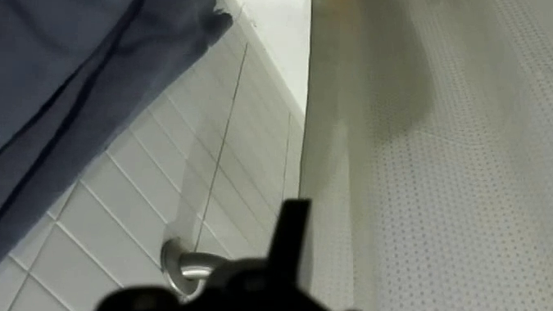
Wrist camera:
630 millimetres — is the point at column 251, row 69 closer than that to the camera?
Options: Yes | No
No
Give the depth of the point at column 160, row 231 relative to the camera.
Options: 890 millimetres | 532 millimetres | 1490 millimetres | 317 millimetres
890 millimetres
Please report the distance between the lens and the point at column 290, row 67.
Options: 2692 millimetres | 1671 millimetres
1671 millimetres
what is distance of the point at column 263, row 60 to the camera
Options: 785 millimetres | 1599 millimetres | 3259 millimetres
1599 millimetres
